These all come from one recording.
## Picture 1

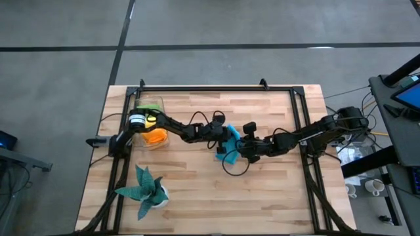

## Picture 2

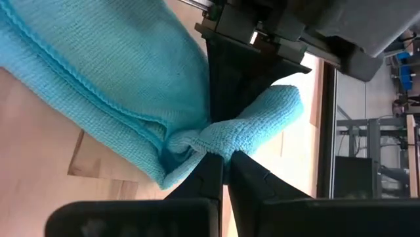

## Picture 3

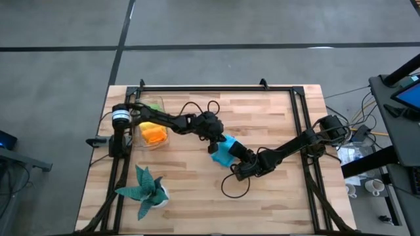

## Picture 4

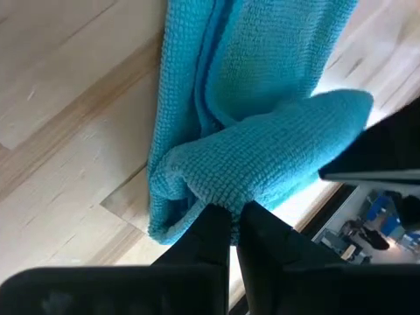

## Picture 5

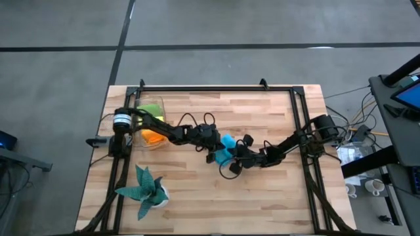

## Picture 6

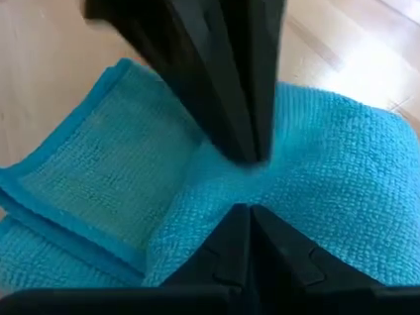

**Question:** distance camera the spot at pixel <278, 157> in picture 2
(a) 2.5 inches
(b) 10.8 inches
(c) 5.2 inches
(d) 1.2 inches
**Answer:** b

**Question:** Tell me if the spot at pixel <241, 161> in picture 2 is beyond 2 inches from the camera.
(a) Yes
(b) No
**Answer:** a

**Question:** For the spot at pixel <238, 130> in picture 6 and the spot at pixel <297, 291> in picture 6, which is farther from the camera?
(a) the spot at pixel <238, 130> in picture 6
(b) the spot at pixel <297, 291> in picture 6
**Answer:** a

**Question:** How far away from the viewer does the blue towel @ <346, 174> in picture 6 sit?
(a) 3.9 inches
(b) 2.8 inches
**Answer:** a

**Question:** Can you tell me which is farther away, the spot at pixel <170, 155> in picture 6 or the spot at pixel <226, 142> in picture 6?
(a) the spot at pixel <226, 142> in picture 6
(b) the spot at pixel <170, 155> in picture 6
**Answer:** b

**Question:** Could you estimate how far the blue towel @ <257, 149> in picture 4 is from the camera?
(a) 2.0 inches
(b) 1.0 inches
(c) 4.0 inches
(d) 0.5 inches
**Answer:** c

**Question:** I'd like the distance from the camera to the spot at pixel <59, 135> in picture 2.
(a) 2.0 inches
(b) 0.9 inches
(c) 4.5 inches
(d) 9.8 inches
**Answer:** c

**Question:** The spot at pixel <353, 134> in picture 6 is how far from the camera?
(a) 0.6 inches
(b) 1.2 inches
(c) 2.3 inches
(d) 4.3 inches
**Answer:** d

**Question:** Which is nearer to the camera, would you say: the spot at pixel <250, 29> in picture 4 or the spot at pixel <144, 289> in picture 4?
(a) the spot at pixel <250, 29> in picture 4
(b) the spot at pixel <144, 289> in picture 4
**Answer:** b

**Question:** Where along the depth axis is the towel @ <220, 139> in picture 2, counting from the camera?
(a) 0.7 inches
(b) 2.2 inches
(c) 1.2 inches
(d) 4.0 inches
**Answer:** d

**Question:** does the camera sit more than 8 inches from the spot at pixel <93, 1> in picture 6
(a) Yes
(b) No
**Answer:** b

